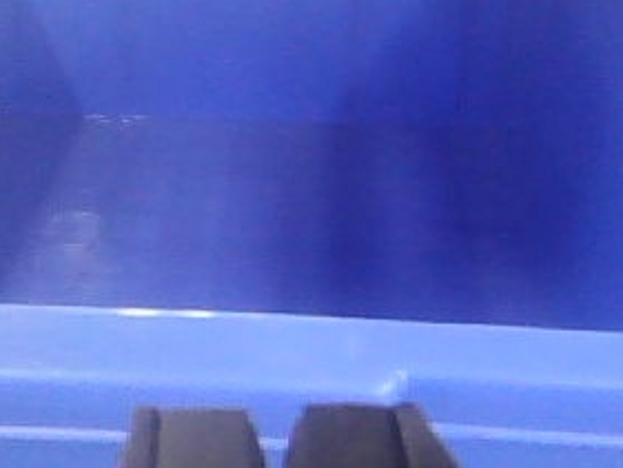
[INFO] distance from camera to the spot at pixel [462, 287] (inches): 20.5
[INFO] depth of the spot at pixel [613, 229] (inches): 16.5
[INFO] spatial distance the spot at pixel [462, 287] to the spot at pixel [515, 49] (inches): 6.5
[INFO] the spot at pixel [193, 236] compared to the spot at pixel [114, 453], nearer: spot at pixel [114, 453]
